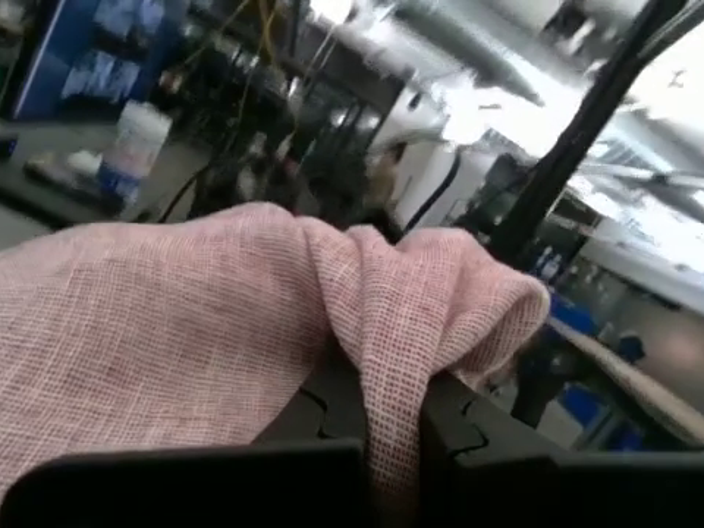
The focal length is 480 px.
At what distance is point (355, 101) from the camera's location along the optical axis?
183.81 inches

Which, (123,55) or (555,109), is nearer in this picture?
(123,55)

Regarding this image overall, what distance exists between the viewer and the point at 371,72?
4.657 meters

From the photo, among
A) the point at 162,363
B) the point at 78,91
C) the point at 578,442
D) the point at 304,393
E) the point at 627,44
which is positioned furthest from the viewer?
the point at 578,442

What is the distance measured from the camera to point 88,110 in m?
1.071

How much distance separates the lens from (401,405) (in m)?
0.076

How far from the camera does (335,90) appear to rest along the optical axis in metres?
4.639

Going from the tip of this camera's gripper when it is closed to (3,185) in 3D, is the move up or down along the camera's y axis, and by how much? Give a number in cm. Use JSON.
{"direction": "up", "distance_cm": 17.1}

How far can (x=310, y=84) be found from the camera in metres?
4.609

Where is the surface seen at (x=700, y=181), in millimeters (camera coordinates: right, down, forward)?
(3057, -728, 4291)

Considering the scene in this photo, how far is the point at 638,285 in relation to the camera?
17.399 feet

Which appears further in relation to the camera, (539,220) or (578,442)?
(578,442)

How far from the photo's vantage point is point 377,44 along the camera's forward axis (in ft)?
15.087

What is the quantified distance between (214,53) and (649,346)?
5.229 m

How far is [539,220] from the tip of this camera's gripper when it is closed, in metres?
0.620

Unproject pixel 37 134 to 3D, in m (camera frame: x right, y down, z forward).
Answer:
(-0.763, -0.315, 1.109)

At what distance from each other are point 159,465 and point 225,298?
7.6 cm

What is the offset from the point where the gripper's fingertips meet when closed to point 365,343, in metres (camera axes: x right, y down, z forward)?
(-0.002, -0.005, -0.020)

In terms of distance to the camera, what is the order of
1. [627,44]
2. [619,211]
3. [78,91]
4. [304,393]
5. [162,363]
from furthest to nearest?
[619,211]
[78,91]
[627,44]
[162,363]
[304,393]

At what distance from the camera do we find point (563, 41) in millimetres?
3891

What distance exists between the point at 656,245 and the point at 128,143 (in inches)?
219.36

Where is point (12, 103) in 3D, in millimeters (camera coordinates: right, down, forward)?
(-592, -280, 794)

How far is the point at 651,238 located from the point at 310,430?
6022 mm

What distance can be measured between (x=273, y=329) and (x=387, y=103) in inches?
191.99

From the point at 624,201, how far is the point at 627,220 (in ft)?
0.696

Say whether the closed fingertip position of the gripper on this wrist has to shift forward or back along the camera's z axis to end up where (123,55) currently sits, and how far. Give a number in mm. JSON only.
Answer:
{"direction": "forward", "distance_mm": 1006}
